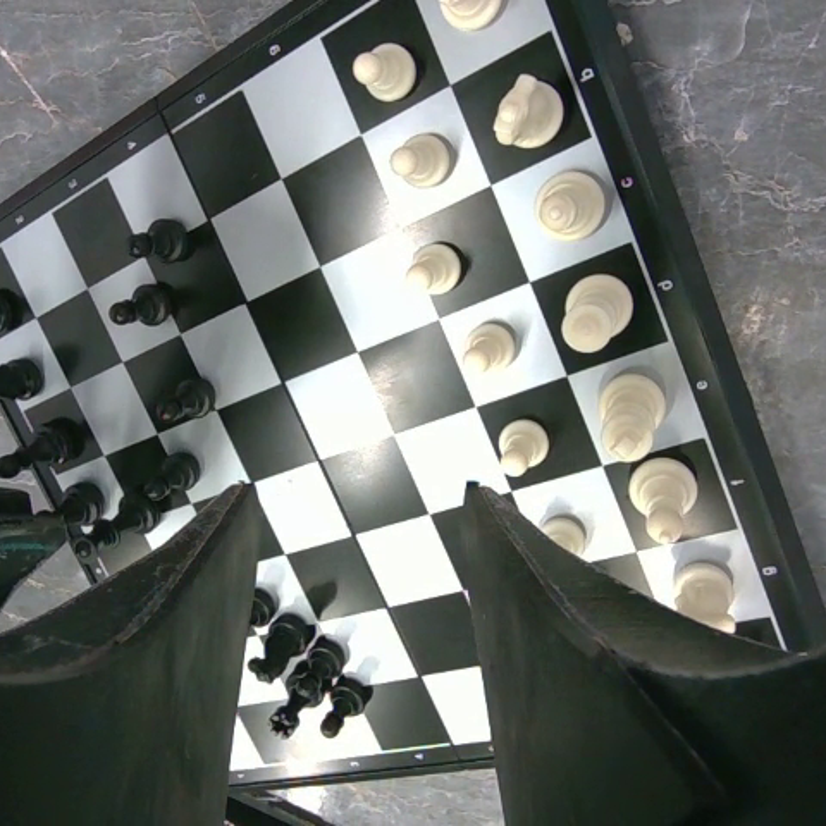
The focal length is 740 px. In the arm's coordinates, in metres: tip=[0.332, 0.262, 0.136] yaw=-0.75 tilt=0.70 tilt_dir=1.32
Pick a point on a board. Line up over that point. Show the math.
Board: at (353, 425)
Where the gripper would land: (481, 382)
Offset right in the picture ≈ -0.046 m
Offset up in the picture ≈ -0.020 m
Picture right, in the arm's axes = (cos(yaw), sin(yaw)) = (cos(-0.75), sin(-0.75)) = (0.732, -0.682)
Picture up, in the arm's axes = (-sin(yaw), cos(yaw)) = (0.682, 0.732)
Move = offset right × picture right + offset up × picture up = -0.046 × (0.732, -0.682) + (-0.020) × (0.682, 0.732) = (-0.047, 0.017) m
Goal = tip + move = (0.332, 0.262) + (-0.047, 0.017) = (0.285, 0.279) m
Distance to move = √((-0.047)² + 0.017²) = 0.050 m
Lined up before moving (within 0.02 m)? 0.050 ≥ 0.02, so no
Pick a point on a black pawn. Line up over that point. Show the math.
Black pawn: at (145, 308)
Where the gripper would land: (481, 382)
Offset right in the picture ≈ -0.125 m
Offset up in the picture ≈ 0.019 m
Picture right, in the arm's axes = (cos(yaw), sin(yaw)) = (cos(-0.75), sin(-0.75)) = (0.732, -0.682)
Picture up, in the arm's axes = (-sin(yaw), cos(yaw)) = (0.682, 0.732)
Move = offset right × picture right + offset up × picture up = -0.125 × (0.732, -0.682) + 0.019 × (0.682, 0.732) = (-0.079, 0.099) m
Goal = tip + move = (0.332, 0.262) + (-0.079, 0.099) = (0.253, 0.361) m
Distance to move = √((-0.079)² + 0.099²) = 0.127 m
Lined up before moving (within 0.02 m)? 0.127 ≥ 0.02, so no
